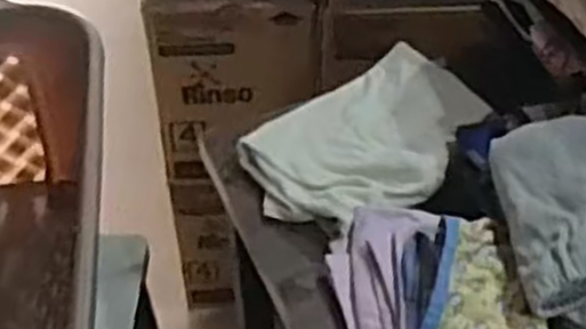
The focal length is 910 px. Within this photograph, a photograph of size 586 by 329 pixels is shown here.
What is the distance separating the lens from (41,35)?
1.03 meters

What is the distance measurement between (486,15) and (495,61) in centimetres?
5.1

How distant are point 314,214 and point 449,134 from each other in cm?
15.0

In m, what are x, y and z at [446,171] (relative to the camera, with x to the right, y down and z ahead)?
(0.137, 0.007, 0.811)

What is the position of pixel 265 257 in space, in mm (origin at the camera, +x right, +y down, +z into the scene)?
(-22, 79, 801)

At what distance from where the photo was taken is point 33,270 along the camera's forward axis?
1058mm

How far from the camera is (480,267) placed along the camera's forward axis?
27.32 inches

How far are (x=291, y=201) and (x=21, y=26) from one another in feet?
1.36

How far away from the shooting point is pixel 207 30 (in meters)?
1.16

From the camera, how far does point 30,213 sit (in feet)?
3.75

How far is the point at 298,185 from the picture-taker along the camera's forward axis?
2.617ft

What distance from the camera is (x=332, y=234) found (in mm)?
785

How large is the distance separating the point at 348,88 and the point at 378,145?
3.67 inches

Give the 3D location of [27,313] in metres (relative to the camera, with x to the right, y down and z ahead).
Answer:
(-0.280, 0.156, 1.036)

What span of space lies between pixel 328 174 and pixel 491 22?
27.8cm

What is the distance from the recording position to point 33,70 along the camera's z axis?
1.05 m

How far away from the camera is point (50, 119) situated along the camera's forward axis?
110.8cm
